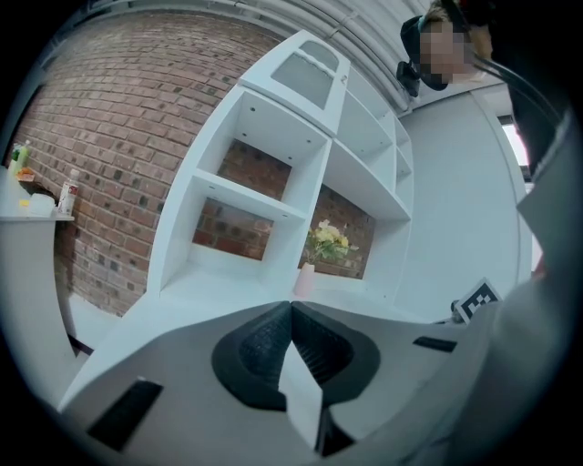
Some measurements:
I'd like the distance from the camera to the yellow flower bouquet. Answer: about 19.7 inches
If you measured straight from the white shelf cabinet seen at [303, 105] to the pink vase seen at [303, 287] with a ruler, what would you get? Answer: about 22.5 inches
